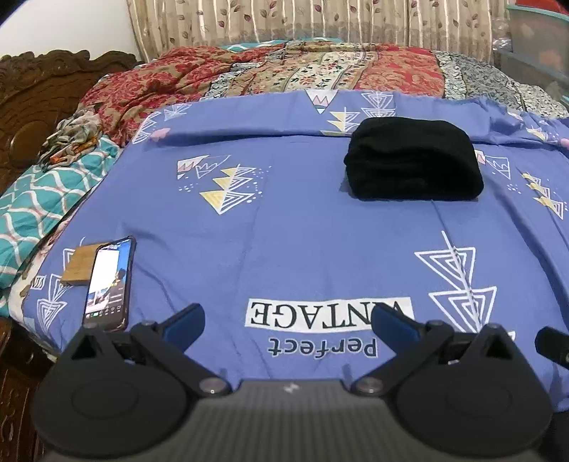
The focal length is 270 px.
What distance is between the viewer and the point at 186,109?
661 millimetres

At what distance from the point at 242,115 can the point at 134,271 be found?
0.452 metres

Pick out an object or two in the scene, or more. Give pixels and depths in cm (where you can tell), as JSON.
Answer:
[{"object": "teal cover", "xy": [39, 202]}, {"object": "carved wooden headboard", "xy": [32, 103]}, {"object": "small brown card", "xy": [80, 266], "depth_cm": 32.7}, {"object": "red patterned quilt", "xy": [284, 74], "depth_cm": 61.0}, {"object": "blue printed bedsheet", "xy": [284, 227], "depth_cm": 33.7}, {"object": "phone", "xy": [110, 280], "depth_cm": 29.1}]

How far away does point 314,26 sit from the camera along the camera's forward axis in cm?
95.6

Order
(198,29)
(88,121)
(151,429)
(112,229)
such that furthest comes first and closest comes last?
(198,29) → (88,121) → (112,229) → (151,429)

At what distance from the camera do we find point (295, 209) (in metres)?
0.361

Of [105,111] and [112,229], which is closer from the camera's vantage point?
[112,229]

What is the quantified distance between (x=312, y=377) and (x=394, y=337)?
11.5 cm

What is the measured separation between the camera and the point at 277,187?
0.403 meters

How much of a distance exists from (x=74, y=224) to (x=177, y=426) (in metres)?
0.597

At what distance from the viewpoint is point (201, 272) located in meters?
0.296

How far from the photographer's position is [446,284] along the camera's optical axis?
0.242 metres

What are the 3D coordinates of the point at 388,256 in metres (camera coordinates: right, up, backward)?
(0.109, -0.014, -0.283)

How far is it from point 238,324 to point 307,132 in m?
0.436

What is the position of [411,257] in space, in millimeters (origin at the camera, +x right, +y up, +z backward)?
(135, -16, -275)

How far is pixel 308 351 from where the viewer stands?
0.723 ft

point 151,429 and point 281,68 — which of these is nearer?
point 151,429

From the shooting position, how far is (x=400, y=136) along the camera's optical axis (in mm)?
339
